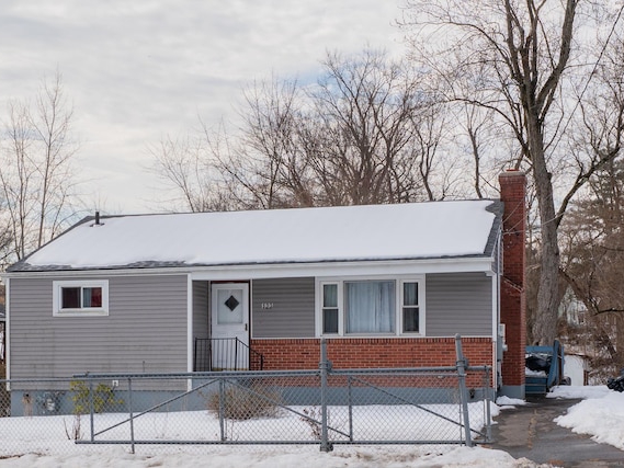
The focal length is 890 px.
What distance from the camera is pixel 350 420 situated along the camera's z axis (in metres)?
12.2

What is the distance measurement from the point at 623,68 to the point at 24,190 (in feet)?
82.2

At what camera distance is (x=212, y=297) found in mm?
19739

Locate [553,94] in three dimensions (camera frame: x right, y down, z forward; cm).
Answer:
(795, -459, 2954)

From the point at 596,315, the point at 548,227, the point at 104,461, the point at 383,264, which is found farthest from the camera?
the point at 596,315

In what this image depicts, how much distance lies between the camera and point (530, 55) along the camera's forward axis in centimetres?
2930

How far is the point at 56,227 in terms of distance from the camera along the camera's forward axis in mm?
39856

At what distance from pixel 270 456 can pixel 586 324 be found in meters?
32.2

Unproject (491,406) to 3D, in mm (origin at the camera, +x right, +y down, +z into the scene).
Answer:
(3451, 3304, 17187)

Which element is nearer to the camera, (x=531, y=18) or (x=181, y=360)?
(x=181, y=360)

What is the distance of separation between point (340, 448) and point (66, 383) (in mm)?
9240

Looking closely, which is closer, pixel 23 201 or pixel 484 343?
pixel 484 343

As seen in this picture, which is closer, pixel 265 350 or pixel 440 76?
pixel 265 350

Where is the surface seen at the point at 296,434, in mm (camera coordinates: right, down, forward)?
(-242, 3158, 14053)

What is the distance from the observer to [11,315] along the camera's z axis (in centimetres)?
1985

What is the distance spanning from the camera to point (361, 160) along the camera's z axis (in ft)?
133

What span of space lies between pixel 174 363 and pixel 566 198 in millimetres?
16995

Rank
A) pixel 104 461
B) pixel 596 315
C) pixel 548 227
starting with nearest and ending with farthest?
pixel 104 461 → pixel 548 227 → pixel 596 315

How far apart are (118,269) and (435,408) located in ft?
24.0

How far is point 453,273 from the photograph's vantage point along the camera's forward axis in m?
18.0

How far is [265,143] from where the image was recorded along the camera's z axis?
41.5 m

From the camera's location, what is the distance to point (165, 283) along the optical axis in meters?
19.0

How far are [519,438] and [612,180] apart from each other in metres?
25.0
